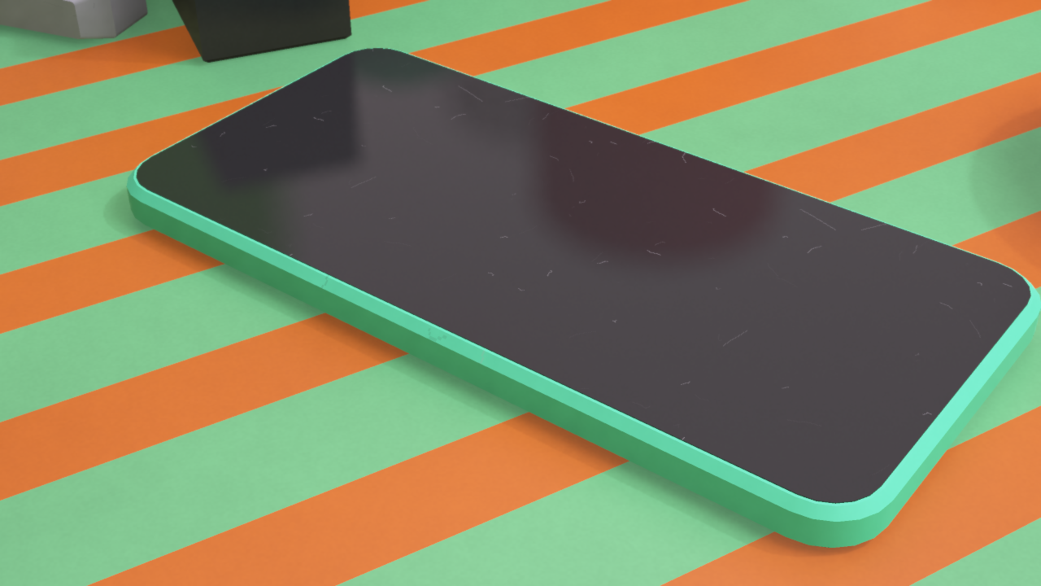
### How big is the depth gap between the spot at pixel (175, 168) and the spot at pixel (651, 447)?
6.1cm.

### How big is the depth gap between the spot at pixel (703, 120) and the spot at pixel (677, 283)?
6.3cm.

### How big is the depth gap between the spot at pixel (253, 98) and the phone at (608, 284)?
7.1cm.

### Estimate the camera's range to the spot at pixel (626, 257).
24.9cm.

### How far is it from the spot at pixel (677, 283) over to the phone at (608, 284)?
1.1cm.

